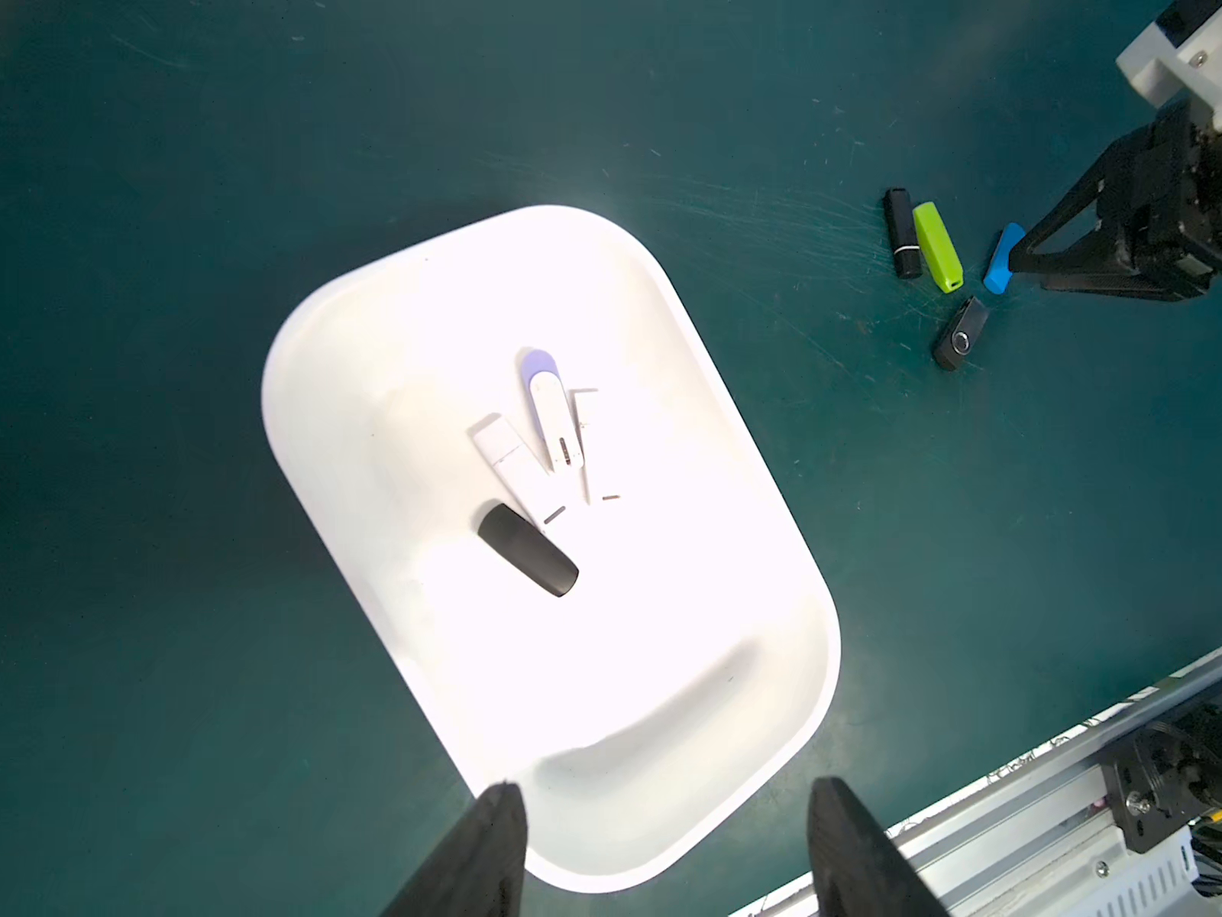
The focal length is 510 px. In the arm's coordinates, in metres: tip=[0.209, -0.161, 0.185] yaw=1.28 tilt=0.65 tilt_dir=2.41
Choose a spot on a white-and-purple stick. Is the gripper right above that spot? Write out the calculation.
White-and-purple stick: pixel (551, 408)
Where the gripper would land: (566, 626)
Gap right in the image ≈ -0.011 m
Gap up in the image ≈ 0.102 m
Image right, in the arm's axes = (cos(yaw), sin(yaw)) = (cos(1.28), sin(1.28)) = (0.287, 0.958)
Image up, in the arm's axes = (-sin(yaw), cos(yaw)) = (-0.958, 0.287)
Move = gap right × image right + gap up × image up = -0.011 × (0.287, 0.958) + 0.102 × (-0.958, 0.287) = (-0.101, 0.019) m
New position = tip + move = (0.209, -0.161) + (-0.101, 0.019) = (0.108, -0.142) m
Distance to move = √((-0.101)² + 0.019²) = 0.103 m
Lined up (within 0.02 m)? 0.103 ≥ 0.02, so no
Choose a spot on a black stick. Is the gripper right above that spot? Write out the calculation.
Black stick: pixel (527, 558)
Where the gripper would land: (566, 626)
Gap right in the image ≈ -0.020 m
Gap up in the image ≈ 0.032 m
Image right, in the arm's axes = (cos(yaw), sin(yaw)) = (cos(1.28), sin(1.28)) = (0.287, 0.958)
Image up, in the arm's axes = (-sin(yaw), cos(yaw)) = (-0.958, 0.287)
Move = gap right × image right + gap up × image up = -0.020 × (0.287, 0.958) + 0.032 × (-0.958, 0.287) = (-0.036, -0.010) m
New position = tip + move = (0.209, -0.161) + (-0.036, -0.010) = (0.173, -0.171) m
Distance to move = √((-0.036)² + (-0.010)²) = 0.037 m
Lined up (within 0.02 m)? 0.037 ≥ 0.02, so no
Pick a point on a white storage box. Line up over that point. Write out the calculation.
White storage box: pixel (659, 676)
Where the gripper would land: (566, 626)
Gap right in the image ≈ 0.049 m
Gap up in the image ≈ -0.027 m
Image right, in the arm's axes = (cos(yaw), sin(yaw)) = (cos(1.28), sin(1.28)) = (0.287, 0.958)
Image up, in the arm's axes = (-sin(yaw), cos(yaw)) = (-0.958, 0.287)
Move = gap right × image right + gap up × image up = 0.049 × (0.287, 0.958) + (-0.027) × (-0.958, 0.287) = (0.040, 0.039) m
New position = tip + move = (0.209, -0.161) + (0.040, 0.039) = (0.249, -0.122) m
Distance to move = √(0.040² + 0.039²) = 0.056 m
Lined up before the move (within 0.02 m)? 0.056 ≥ 0.02, so no
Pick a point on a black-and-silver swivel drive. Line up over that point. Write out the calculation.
Black-and-silver swivel drive: pixel (960, 334)
Where the gripper would land: (566, 626)
Gap right in the image ≈ 0.256 m
Gap up in the image ≈ 0.170 m
Image right, in the arm's axes = (cos(yaw), sin(yaw)) = (cos(1.28), sin(1.28)) = (0.287, 0.958)
Image up, in the arm's axes = (-sin(yaw), cos(yaw)) = (-0.958, 0.287)
Move = gap right × image right + gap up × image up = 0.256 × (0.287, 0.958) + 0.170 × (-0.958, 0.287) = (-0.089, 0.294) m
New position = tip + move = (0.209, -0.161) + (-0.089, 0.294) = (0.120, 0.133) m
Distance to move = √((-0.089)² + 0.294²) = 0.307 m
Lined up before the move (within 0.02 m)? 0.307 ≥ 0.02, so no
